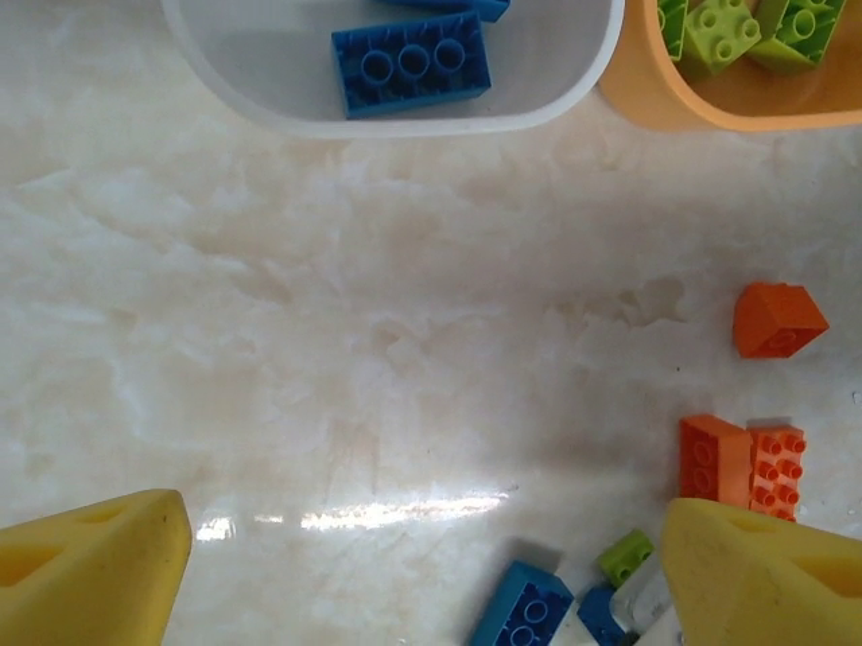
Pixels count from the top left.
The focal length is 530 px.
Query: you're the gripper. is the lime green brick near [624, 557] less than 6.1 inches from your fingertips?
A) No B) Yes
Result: A
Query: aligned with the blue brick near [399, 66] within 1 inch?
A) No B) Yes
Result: A
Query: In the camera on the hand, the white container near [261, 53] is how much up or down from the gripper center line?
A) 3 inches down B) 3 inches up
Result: B
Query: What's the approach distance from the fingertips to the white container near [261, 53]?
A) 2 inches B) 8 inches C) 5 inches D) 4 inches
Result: B
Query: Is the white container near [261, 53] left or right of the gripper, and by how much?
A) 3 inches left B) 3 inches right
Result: A
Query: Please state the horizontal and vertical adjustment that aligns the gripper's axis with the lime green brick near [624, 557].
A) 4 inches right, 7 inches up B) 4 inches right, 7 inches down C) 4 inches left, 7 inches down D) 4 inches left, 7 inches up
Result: B
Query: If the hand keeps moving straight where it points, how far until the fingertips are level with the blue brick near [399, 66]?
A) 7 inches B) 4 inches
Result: A
